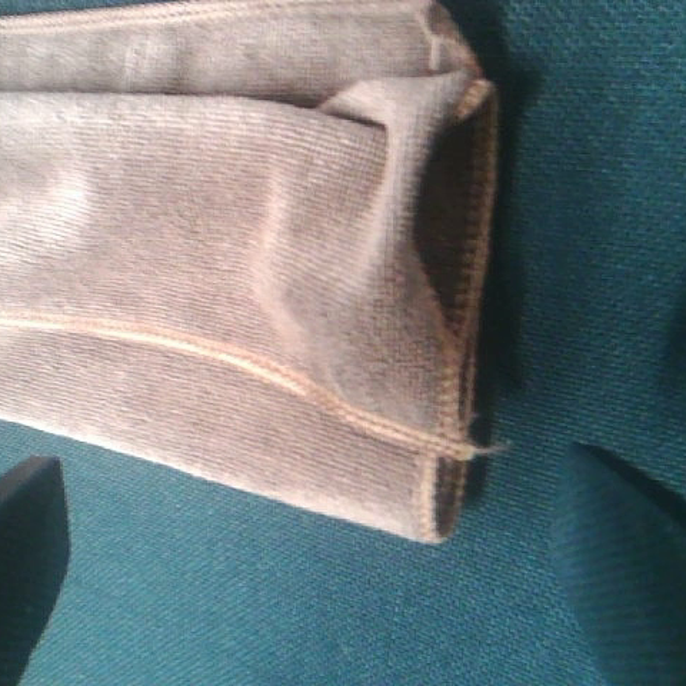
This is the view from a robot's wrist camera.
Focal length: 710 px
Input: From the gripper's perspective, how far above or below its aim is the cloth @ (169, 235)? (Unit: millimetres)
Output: up: 25
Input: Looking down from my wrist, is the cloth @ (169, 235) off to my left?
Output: yes
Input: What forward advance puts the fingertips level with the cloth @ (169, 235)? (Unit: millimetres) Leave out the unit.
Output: 87
